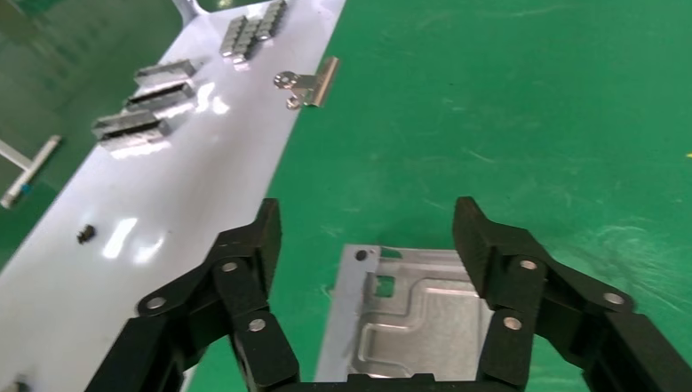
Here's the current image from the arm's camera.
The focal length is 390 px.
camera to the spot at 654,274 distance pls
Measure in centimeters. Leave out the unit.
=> 21.9
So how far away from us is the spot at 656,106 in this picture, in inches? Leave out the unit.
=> 11.0
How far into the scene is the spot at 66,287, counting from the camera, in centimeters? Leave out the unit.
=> 52.8
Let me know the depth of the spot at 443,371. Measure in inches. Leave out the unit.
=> 8.6
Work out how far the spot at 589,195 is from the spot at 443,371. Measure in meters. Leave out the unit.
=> 0.149
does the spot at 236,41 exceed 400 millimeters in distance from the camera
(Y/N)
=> Y
